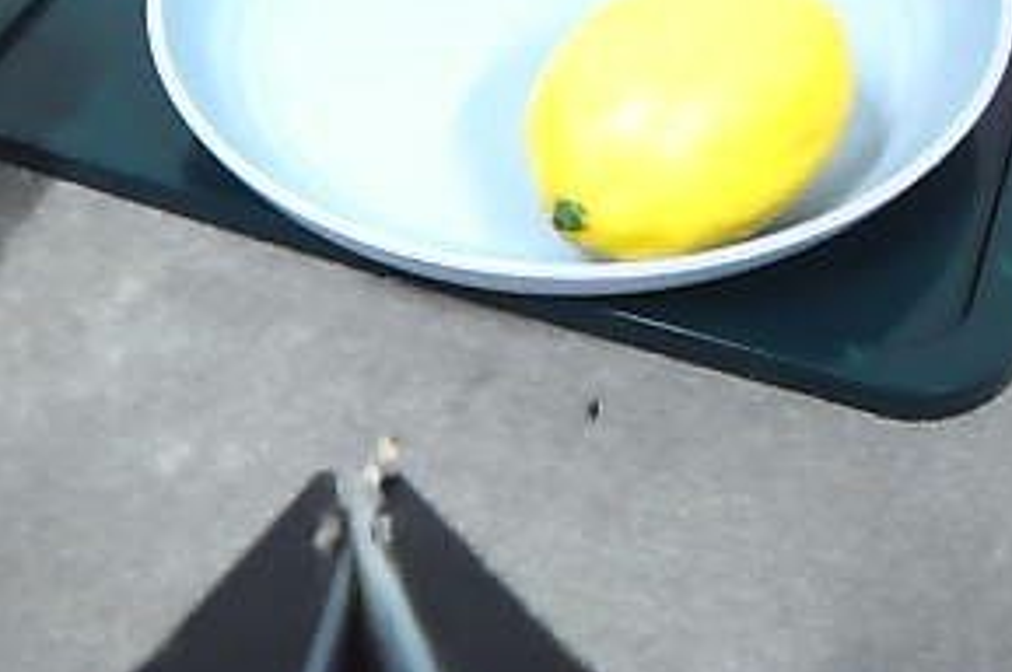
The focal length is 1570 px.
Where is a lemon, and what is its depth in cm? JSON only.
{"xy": [691, 106], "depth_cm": 30.2}
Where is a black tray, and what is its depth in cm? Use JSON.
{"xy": [908, 316], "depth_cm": 32.1}
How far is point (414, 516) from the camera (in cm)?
12.0
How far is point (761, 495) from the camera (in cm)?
30.2
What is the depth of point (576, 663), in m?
0.10
